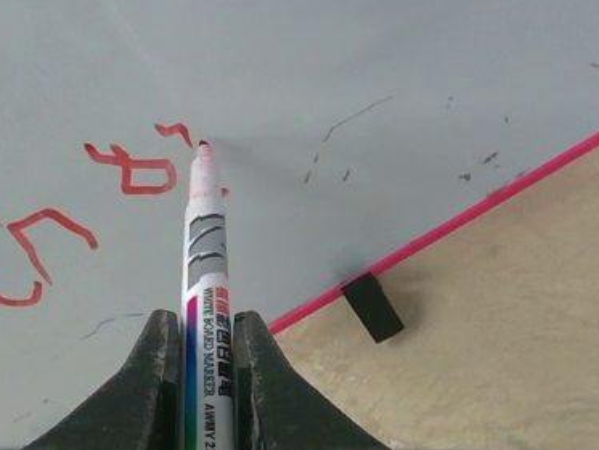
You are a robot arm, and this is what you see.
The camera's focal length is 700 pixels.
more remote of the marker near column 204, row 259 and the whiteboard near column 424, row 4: The whiteboard
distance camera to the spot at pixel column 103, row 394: 11.0 centimetres
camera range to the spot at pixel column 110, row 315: 24.1 centimetres
